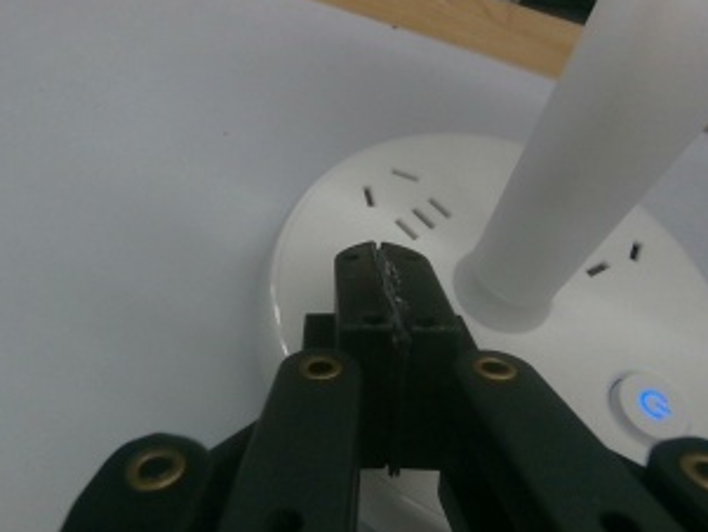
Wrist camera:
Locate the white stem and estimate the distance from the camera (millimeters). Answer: (626,121), 76 mm
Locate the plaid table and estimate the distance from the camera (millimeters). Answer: I don't see any plaid table in this image.
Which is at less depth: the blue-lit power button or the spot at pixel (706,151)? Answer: The blue-lit power button is closer.
